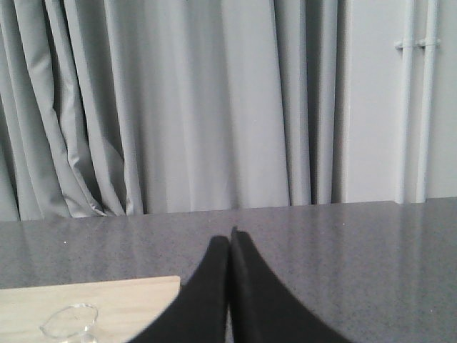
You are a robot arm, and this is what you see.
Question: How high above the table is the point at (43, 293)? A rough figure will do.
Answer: 2 centimeters.

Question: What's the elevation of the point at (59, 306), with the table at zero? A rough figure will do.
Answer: 2 centimeters.

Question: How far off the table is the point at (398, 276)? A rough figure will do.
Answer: 0 centimeters.

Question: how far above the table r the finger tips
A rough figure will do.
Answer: 23 centimeters.

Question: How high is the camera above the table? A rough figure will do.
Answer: 29 centimeters.

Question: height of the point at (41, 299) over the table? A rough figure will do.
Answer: 2 centimeters.

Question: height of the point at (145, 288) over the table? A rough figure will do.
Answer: 2 centimeters.

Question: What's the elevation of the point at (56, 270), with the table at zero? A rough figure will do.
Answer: 0 centimeters.

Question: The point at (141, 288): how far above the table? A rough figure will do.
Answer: 2 centimeters.

